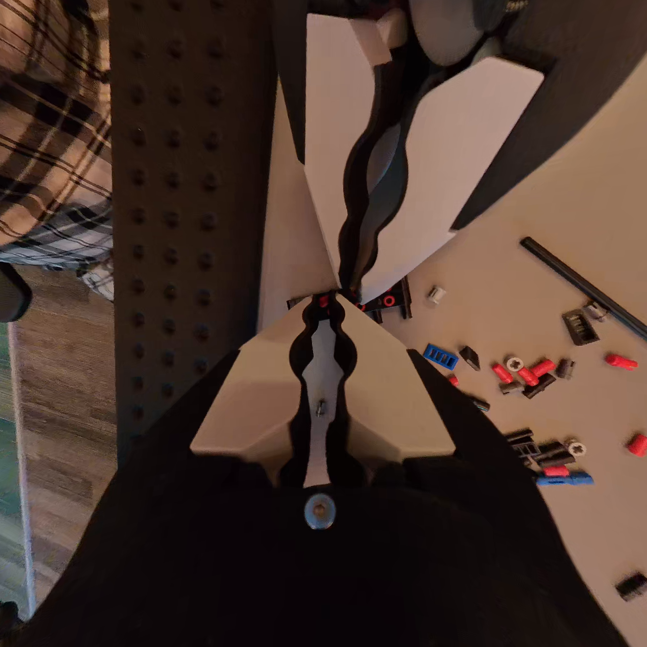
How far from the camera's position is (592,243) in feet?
0.424

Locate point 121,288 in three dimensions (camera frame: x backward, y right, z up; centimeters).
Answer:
(-17.7, -13.2, 2.3)

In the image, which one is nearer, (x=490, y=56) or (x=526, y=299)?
(x=490, y=56)

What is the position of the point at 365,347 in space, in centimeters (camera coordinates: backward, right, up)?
(-9.6, 1.5, -0.8)

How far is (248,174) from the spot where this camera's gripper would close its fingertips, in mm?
81

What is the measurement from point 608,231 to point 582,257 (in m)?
0.015

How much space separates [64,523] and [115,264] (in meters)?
2.025

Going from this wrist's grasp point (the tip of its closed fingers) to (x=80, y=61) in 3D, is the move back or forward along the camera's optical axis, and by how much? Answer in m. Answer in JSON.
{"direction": "forward", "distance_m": 0.028}

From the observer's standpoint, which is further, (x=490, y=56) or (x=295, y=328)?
(x=295, y=328)

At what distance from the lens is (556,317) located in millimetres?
137

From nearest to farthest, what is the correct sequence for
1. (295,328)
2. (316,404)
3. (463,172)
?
(463,172) → (295,328) → (316,404)

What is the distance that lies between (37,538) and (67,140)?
2279 mm

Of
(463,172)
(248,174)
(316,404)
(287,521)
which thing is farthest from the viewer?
(316,404)

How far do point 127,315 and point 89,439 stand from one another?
1566 mm

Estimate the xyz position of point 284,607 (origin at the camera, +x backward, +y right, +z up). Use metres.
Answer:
(-0.039, -0.006, -0.041)

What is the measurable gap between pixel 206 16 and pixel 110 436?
158.4cm

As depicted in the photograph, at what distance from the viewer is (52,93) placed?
0.177m

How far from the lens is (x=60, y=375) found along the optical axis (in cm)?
126.4

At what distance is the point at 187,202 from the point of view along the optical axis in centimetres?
15.7

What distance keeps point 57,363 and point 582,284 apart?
1.778 meters

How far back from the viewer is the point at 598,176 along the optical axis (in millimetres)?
125

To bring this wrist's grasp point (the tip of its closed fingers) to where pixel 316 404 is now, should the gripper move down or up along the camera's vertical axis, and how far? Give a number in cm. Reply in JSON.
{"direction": "down", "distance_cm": 6.7}

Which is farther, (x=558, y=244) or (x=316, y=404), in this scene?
(x=316, y=404)

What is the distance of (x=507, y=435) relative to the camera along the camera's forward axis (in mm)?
150

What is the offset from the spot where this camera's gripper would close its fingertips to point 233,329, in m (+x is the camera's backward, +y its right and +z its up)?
(-0.015, -0.056, -0.018)

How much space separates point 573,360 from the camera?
0.451 ft

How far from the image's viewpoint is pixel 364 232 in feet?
0.513
